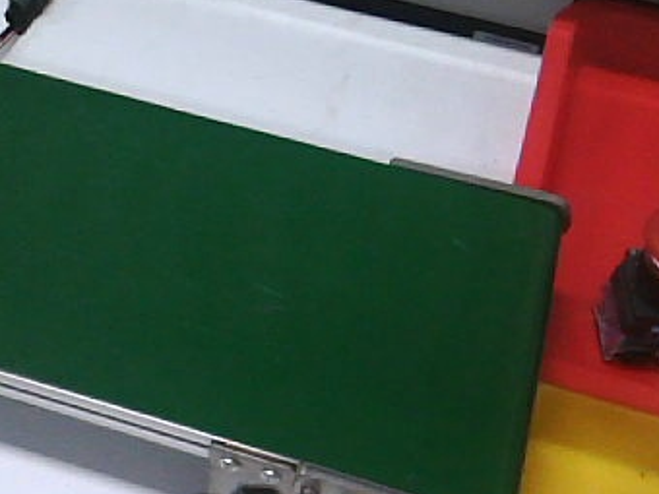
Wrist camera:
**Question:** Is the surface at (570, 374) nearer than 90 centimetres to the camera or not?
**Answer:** Yes.

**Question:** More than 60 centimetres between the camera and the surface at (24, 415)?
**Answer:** No.

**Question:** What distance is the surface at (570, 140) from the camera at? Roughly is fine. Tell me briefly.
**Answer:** 53 centimetres, roughly.

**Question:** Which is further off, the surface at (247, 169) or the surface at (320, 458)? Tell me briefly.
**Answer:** The surface at (247, 169) is further away.

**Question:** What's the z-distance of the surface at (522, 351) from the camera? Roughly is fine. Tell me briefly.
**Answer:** Close to 37 centimetres.

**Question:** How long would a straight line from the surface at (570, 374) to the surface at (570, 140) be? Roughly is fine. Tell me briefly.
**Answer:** ~17 centimetres

